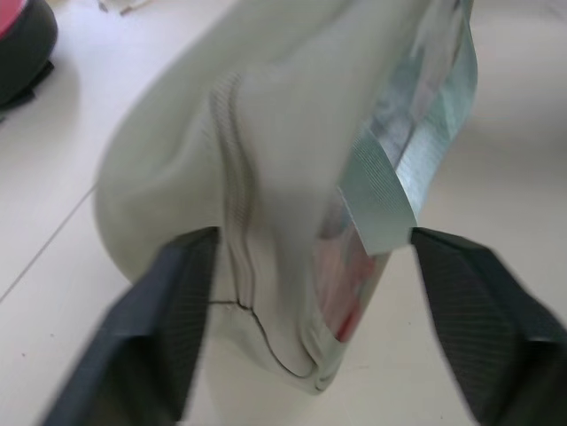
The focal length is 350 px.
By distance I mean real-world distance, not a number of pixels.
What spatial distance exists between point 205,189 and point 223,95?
26 millimetres

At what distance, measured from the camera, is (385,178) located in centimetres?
12.2

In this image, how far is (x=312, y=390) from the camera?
0.180m

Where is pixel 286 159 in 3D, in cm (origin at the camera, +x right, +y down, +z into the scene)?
(0.1, -1.4, 9.1)

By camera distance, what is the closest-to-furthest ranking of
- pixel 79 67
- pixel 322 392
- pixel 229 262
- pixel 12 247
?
pixel 229 262, pixel 322 392, pixel 12 247, pixel 79 67

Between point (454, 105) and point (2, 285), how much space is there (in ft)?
1.075

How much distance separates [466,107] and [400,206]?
0.142 meters

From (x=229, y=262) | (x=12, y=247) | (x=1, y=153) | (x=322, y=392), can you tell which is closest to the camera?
(x=229, y=262)

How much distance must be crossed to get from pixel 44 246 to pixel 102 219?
0.200m

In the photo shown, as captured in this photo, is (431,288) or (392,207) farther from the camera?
(392,207)

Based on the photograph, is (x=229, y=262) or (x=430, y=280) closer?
(x=430, y=280)

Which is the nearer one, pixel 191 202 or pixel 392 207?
pixel 191 202

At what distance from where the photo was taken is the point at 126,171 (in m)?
0.096

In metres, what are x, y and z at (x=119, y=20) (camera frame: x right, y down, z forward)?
(-0.207, -0.244, 0.435)

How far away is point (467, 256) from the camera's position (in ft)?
0.249

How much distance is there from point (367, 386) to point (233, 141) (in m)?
0.149

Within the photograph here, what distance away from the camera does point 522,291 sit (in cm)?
6.6

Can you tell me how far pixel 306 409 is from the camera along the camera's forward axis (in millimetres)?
176

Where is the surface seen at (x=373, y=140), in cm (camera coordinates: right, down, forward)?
(2.9, -2.4, 11.4)

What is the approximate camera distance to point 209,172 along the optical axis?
96mm

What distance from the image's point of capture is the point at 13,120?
0.345 m

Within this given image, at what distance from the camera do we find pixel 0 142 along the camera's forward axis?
1.077 feet
